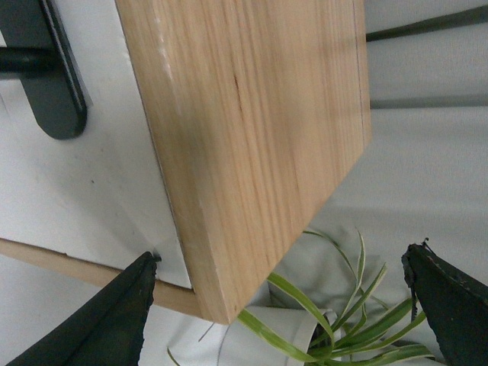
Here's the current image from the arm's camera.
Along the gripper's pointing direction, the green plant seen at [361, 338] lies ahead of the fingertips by 0.18 m.
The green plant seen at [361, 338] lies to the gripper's right.
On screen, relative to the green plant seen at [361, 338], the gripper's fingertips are higher.
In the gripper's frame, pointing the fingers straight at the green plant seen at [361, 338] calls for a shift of 0.15 m right and 0.31 m down.
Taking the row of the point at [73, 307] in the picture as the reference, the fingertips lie above it.
